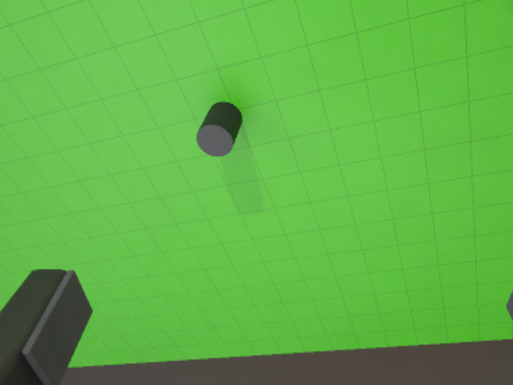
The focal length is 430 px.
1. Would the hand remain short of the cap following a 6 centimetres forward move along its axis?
Yes.
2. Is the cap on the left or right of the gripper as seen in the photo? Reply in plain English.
Hmm, left.
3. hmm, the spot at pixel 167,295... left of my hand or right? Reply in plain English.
Looks like left.
